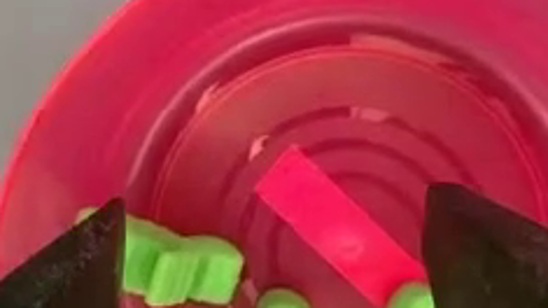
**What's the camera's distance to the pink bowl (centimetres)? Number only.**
14.3

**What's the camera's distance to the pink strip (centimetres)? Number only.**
14.9

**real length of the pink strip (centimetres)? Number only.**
3.4

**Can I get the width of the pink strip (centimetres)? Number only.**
1.2

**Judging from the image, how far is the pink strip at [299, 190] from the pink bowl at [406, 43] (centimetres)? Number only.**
3.5

